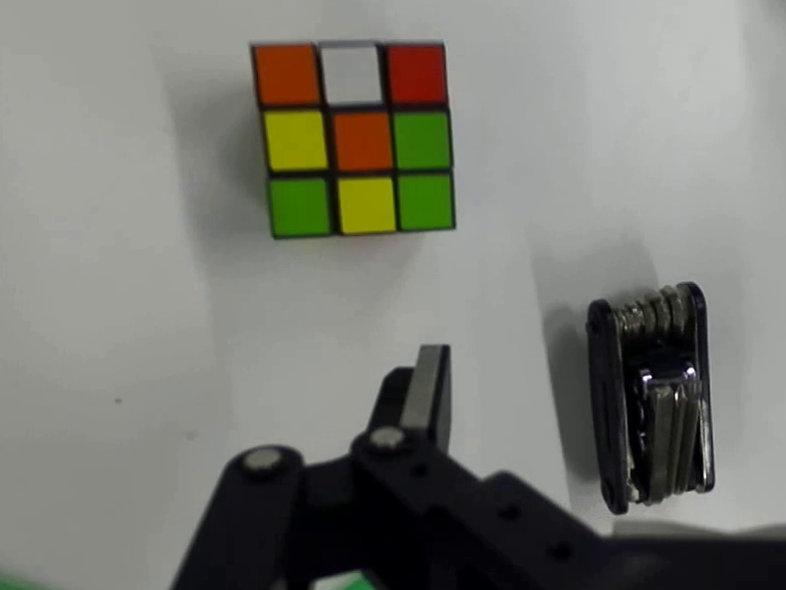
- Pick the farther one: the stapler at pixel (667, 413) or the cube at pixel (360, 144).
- the stapler
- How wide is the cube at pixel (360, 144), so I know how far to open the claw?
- 52 millimeters
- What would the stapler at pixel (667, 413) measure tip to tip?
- 83 millimeters
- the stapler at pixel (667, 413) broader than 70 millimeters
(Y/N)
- N
